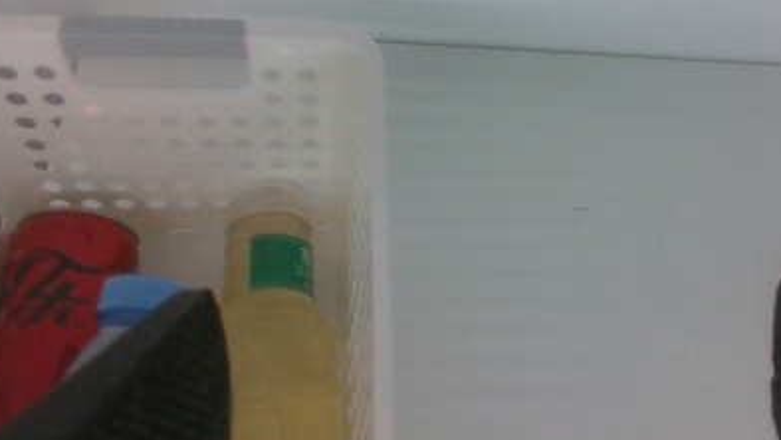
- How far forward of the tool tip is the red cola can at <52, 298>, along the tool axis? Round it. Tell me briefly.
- Something like 0.23 m.
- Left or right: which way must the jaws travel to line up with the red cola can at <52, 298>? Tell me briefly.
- Left, no doubt.
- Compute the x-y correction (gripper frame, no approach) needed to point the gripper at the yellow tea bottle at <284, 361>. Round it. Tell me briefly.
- Adjust 0.08 m left and 0.15 m down.
